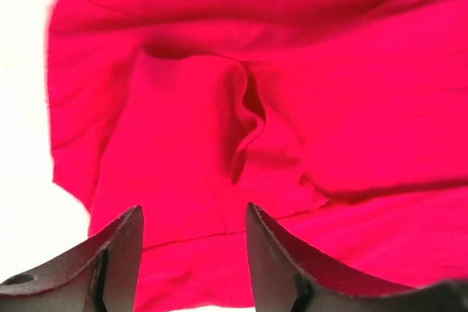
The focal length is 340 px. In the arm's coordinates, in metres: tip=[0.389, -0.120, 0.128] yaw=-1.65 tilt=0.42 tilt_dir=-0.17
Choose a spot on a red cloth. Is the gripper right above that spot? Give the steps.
Red cloth: at (299, 87)
Going straight down, the gripper lands at: (188, 134)
Error right in the image ~ 0.076 m
Error up in the image ~ 0.030 m
Image right, in the arm's axes = (cos(yaw), sin(yaw)) = (cos(-1.65), sin(-1.65)) = (-0.079, -0.997)
Image up, in the arm's axes = (-sin(yaw), cos(yaw)) = (0.997, -0.079)
Move = error right * image right + error up * image up = 0.076 * (-0.079, -0.997) + 0.030 * (0.997, -0.079) = (0.024, -0.078) m
Goal = tip + move = (0.389, -0.120) + (0.024, -0.078) = (0.413, -0.198) m
Length of the move = sqrt(0.024**2 + (-0.078)**2) = 0.082 m
Lined up (within 0.02 m)? 0.082 >= 0.02, so no
